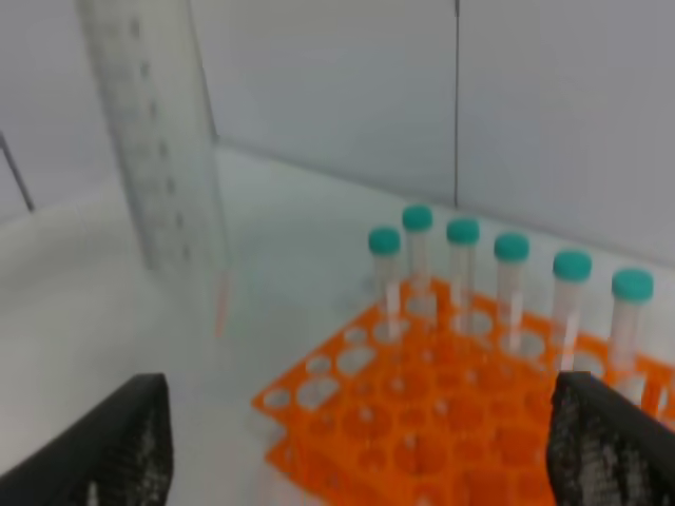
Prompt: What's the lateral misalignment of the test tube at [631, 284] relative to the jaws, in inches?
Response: 6.3 inches right

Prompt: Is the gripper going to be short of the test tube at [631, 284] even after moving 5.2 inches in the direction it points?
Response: Yes

